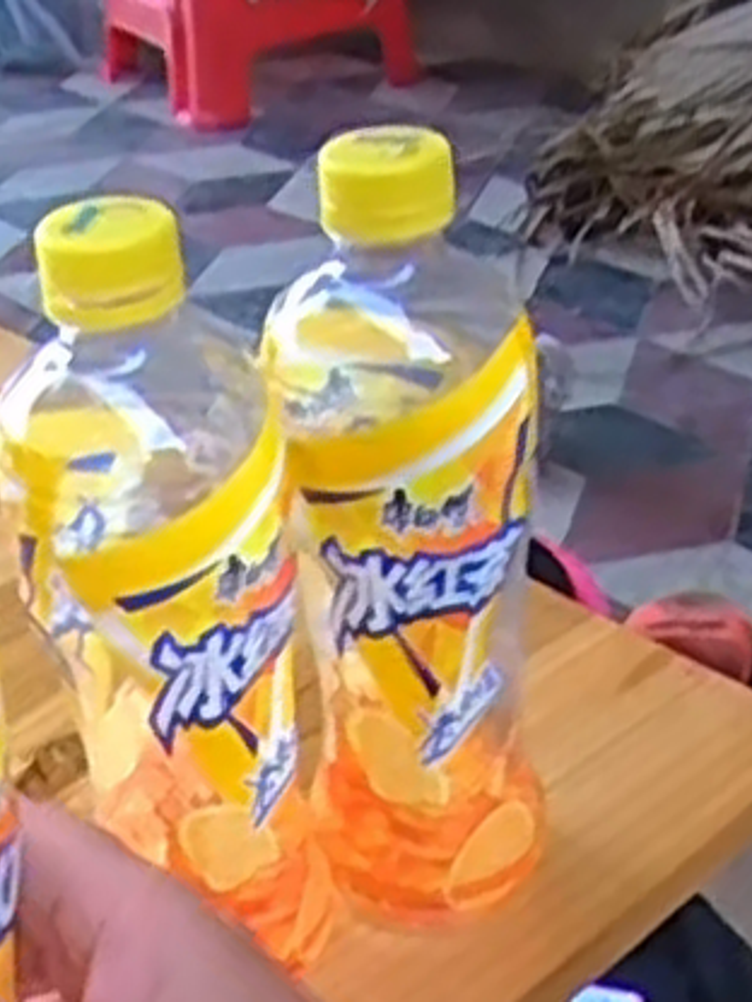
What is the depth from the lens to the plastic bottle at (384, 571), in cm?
41.4
